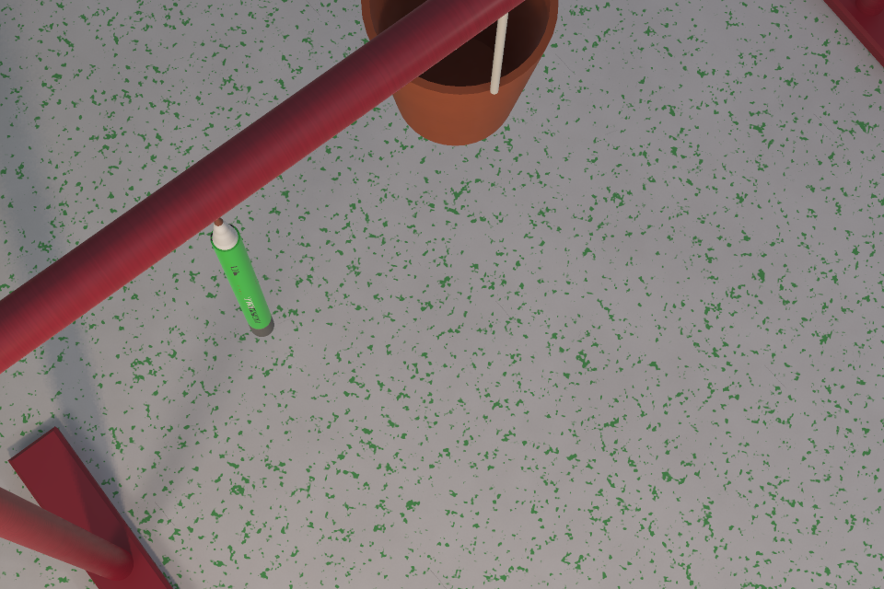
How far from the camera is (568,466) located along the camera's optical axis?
2.738 feet

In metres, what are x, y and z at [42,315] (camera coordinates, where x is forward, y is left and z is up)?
(0.429, 0.110, -0.006)

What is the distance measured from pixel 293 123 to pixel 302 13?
47.0 centimetres

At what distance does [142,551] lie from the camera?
0.809 meters

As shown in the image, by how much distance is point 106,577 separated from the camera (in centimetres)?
78.2

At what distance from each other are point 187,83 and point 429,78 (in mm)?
292

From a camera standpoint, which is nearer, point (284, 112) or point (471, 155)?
point (284, 112)

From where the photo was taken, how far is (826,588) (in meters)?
0.820

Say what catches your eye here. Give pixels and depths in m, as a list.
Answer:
- pen (241, 277): 0.519 m

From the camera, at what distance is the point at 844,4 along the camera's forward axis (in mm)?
891

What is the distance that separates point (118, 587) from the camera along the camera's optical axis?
80.4 cm

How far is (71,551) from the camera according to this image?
2.208 feet

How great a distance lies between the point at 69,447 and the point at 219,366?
89 millimetres

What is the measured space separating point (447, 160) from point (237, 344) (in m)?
0.156

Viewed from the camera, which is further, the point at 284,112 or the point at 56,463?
the point at 56,463

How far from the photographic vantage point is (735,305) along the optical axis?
0.858 m

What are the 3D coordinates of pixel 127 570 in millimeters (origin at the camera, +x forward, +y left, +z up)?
(795, 160, -140)

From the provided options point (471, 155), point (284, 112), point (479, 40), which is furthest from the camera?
point (471, 155)
